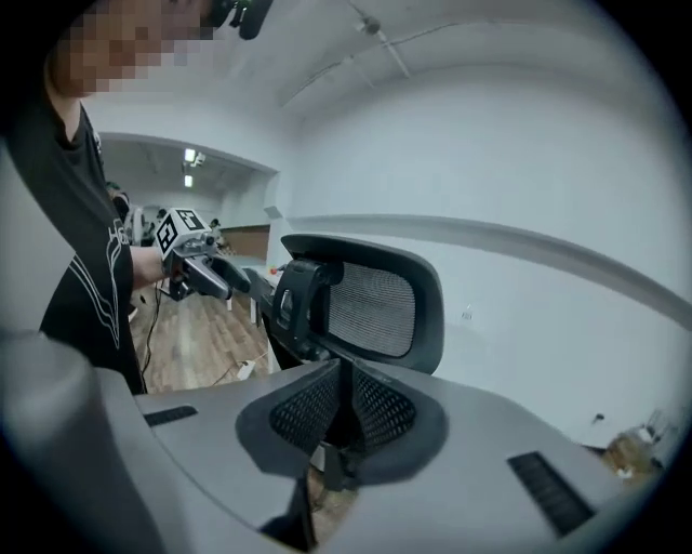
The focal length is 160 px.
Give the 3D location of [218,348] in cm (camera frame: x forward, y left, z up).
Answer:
(132.4, 127.4, -71.4)

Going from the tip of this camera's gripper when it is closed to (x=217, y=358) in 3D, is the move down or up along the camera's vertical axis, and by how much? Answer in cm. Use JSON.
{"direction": "down", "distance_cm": 69.8}

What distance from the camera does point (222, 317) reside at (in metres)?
1.868

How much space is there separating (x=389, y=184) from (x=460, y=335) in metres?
1.293

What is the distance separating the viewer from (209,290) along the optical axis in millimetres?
210

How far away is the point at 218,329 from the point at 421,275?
2.235 meters

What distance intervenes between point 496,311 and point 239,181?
17.134ft

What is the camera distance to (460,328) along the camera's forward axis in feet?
3.297

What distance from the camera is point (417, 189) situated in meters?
1.089

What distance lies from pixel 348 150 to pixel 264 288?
1.636 meters

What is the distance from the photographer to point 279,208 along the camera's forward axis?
201.3 centimetres

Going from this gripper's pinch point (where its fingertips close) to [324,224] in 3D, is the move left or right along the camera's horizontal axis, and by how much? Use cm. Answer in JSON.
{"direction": "left", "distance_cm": 22.9}

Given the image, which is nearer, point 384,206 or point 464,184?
point 464,184

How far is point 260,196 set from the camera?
8.710ft

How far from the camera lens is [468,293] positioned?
98.0 cm

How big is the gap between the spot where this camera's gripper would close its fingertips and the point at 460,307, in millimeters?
1230

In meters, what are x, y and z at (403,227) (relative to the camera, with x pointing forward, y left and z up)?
(1.255, -0.473, 0.409)

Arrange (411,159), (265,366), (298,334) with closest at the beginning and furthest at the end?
(298,334) < (411,159) < (265,366)

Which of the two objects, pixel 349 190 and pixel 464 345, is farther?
pixel 349 190

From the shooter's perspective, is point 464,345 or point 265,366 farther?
point 265,366

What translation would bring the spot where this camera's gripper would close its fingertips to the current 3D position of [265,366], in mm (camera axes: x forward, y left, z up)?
(1221, 742, -771)

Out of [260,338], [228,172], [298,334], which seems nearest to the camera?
[298,334]

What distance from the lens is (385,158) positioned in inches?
47.49

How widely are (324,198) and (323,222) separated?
27.0cm

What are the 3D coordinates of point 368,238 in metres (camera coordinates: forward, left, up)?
(1.473, -0.208, 0.364)

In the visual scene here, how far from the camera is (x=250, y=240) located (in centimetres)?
302.7

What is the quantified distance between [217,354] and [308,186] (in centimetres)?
206.8
